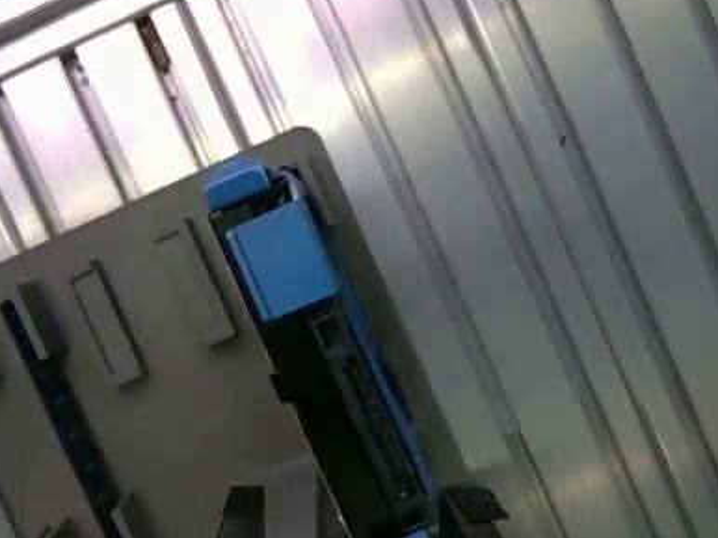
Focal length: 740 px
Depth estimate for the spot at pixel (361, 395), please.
0.200 meters
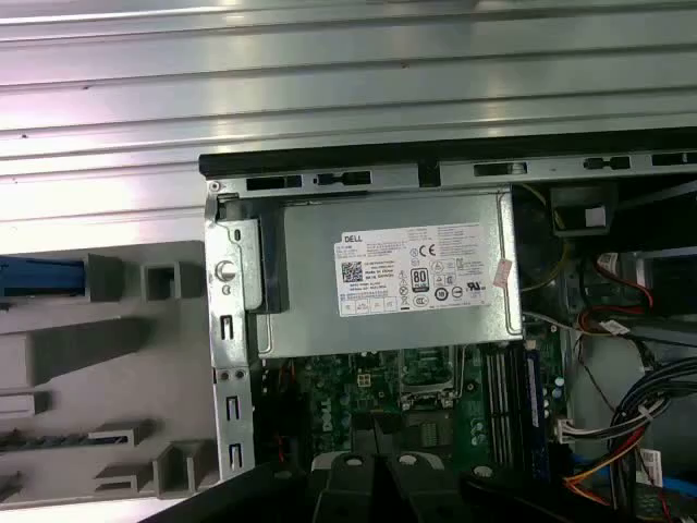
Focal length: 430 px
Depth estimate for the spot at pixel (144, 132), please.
0.381 meters
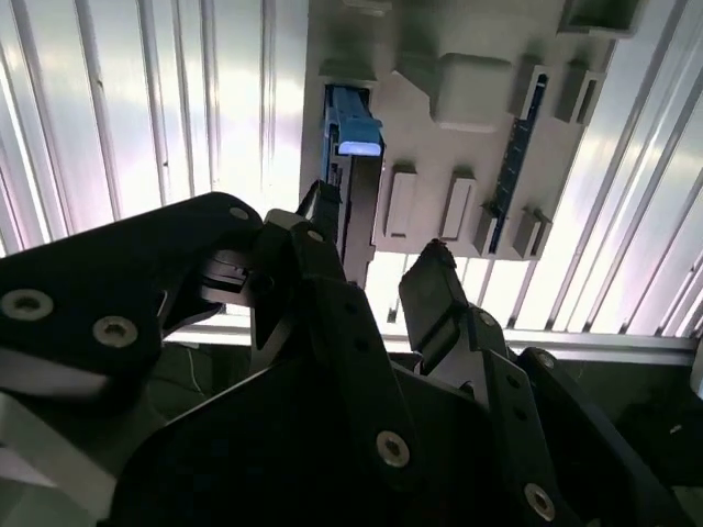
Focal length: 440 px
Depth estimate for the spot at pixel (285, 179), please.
0.346 meters
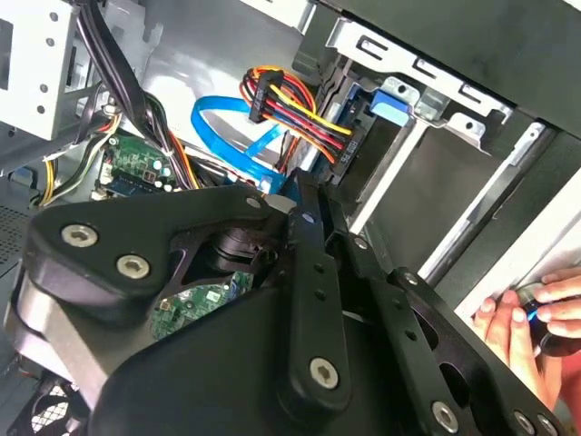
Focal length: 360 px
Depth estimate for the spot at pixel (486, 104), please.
0.147 meters
